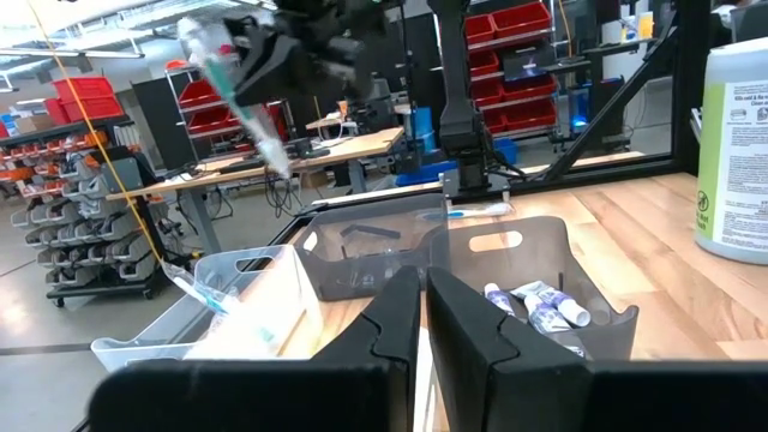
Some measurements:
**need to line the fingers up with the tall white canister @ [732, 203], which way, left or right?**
right

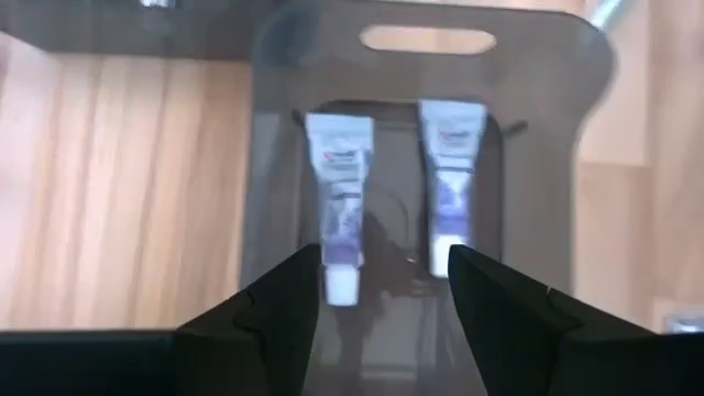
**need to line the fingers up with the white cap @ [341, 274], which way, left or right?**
left

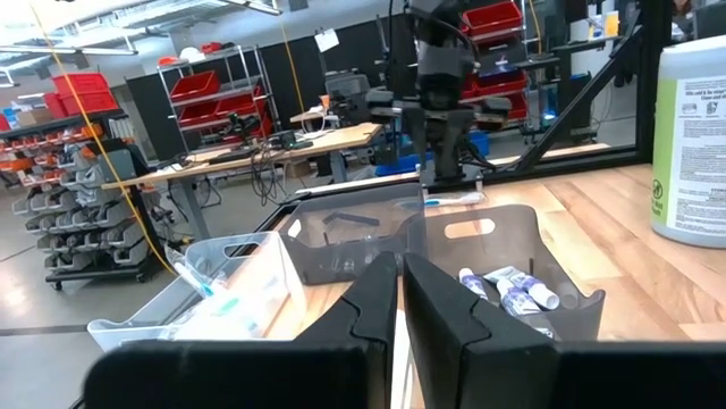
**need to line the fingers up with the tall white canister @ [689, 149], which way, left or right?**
right

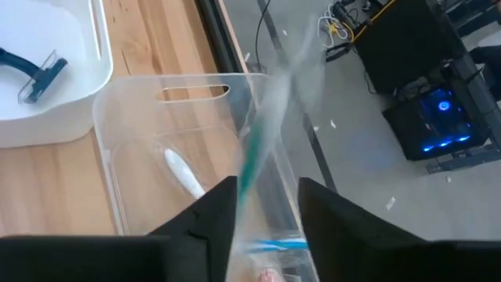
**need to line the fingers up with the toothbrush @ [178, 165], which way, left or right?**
left

